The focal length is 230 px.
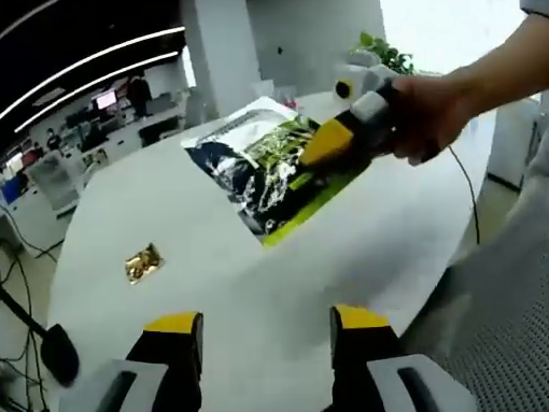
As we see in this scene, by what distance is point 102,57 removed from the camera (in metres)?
3.166

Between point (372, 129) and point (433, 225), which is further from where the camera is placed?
point (433, 225)

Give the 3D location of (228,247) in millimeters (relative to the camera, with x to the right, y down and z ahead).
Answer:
(-61, 56, 299)

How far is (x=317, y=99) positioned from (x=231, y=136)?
1.158 metres

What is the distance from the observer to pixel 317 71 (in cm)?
261.5

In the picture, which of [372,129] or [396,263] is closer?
[372,129]

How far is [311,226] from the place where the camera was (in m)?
0.309

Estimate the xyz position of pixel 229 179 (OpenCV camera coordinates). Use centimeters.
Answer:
(-3.5, -2.1, 17.4)

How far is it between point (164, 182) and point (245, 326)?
0.457m

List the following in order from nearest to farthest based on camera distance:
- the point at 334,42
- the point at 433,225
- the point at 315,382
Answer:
the point at 315,382, the point at 433,225, the point at 334,42

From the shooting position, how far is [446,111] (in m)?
0.176

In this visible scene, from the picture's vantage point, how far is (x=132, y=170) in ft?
2.256

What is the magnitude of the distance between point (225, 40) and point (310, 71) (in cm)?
120.2

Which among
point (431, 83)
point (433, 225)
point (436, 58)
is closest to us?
point (431, 83)

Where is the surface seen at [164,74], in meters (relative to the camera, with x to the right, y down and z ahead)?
(-2.499, -3.014, 4.152)

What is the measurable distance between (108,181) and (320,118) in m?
0.815

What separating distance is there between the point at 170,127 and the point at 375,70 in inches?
102.29

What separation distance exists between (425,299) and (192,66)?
342.1 cm

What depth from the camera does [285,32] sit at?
8.447ft

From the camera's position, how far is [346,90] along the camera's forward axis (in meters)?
0.234

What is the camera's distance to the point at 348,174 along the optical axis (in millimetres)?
174

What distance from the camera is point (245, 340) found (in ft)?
0.613

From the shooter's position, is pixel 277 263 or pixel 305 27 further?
pixel 305 27
